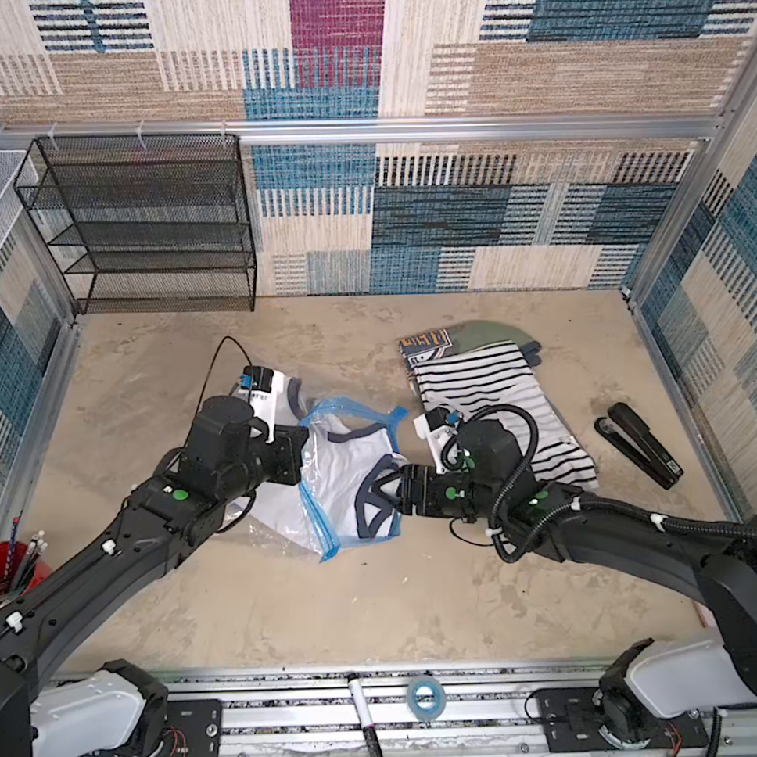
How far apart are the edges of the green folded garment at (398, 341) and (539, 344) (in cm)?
26.5
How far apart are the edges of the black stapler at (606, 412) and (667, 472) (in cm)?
12.7
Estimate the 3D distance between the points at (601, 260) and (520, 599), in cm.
71.3
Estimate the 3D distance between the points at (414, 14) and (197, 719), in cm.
98.9
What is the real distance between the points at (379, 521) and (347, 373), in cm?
32.5
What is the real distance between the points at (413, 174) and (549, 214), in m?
0.285
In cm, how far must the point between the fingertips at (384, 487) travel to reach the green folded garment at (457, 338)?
38.1
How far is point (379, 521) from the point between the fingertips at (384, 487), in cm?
5.2
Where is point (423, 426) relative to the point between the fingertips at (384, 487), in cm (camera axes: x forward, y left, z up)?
-3.8, -5.1, 9.3
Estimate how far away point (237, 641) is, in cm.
82.2
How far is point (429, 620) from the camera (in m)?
0.838
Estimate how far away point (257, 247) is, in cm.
116.5
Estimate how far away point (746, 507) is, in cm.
95.7
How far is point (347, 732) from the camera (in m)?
0.763
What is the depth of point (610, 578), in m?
0.871
